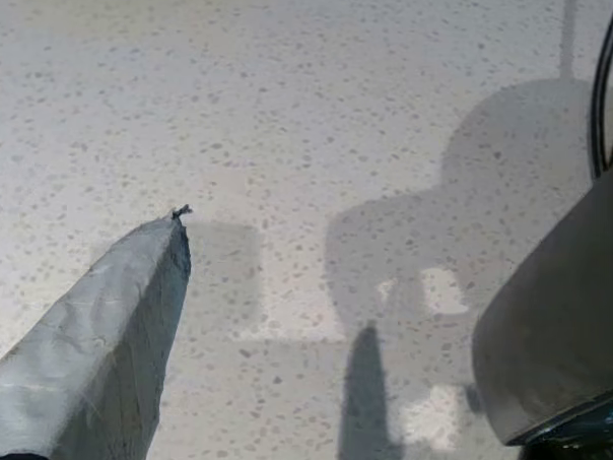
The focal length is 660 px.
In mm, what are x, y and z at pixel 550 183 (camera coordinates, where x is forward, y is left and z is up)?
(339, -130, 25)

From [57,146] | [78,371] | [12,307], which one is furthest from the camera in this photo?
[57,146]

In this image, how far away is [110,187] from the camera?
1.115 ft

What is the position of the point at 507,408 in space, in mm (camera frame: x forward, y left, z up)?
(141, -45, -40)

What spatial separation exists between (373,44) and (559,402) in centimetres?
29.7

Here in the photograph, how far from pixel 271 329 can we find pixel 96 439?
219mm

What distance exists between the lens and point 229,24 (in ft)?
1.264

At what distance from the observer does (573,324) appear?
10.7 cm

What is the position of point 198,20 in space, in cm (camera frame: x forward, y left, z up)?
(38.7, 5.9, 11.6)

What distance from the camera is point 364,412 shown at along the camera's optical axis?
288 mm

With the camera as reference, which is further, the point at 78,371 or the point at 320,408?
the point at 320,408

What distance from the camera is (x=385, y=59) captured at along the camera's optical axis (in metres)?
0.375

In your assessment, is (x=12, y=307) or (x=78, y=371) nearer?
(x=78, y=371)

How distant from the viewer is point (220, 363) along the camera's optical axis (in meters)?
0.299

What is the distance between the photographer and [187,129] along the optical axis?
1.162 feet

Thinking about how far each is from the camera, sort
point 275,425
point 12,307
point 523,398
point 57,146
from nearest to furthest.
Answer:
point 523,398
point 275,425
point 12,307
point 57,146

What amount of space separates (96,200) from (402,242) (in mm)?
150

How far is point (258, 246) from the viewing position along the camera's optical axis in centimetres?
32.4

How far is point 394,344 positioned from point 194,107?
16.4cm

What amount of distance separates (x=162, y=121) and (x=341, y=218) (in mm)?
107

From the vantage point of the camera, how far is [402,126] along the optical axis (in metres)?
0.355

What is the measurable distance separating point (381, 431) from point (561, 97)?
21.3 centimetres

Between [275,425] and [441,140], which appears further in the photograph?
[441,140]
